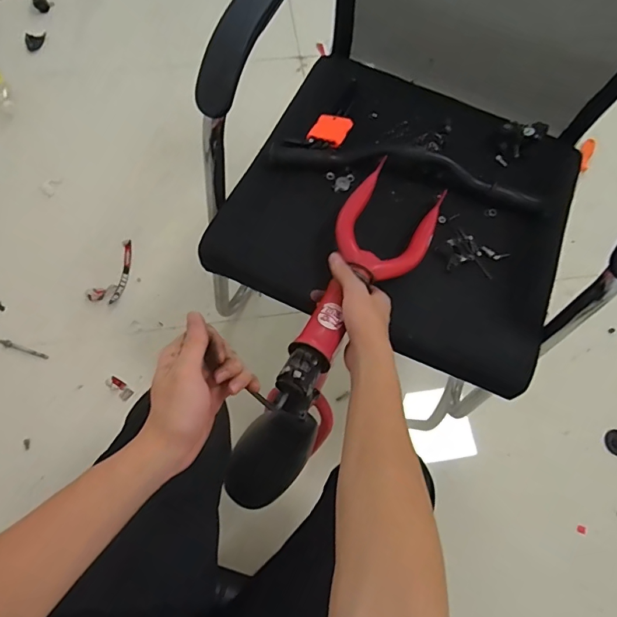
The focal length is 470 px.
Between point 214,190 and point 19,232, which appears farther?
point 19,232

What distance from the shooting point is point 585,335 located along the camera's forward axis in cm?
110.8

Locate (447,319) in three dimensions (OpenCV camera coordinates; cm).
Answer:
(18.8, 1.5, 63.2)

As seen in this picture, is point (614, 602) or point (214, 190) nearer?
point (214, 190)

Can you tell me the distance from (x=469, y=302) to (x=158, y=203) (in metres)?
0.82

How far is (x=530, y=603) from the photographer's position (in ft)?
3.06

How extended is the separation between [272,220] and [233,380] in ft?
1.05

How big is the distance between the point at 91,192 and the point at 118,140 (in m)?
0.18

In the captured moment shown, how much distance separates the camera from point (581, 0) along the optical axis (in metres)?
1.15

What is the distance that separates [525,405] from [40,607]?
1.02 metres

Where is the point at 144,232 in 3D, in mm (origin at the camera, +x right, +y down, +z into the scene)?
(-400, -184, 1139)

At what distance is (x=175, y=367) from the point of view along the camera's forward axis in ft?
1.25

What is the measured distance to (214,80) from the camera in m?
0.53

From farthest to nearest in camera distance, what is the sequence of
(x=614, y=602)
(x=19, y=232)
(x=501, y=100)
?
(x=501, y=100), (x=19, y=232), (x=614, y=602)

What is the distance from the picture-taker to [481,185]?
670 millimetres

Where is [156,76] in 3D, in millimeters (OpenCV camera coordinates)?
(-451, -688, 1388)

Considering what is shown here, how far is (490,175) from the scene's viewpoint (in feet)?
2.23

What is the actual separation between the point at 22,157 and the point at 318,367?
110.8 cm

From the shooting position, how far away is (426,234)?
617 mm

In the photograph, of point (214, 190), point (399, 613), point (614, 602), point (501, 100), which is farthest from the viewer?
point (501, 100)

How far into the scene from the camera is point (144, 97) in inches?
53.15

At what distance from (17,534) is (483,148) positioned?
0.75 meters

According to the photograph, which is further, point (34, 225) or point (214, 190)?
point (34, 225)
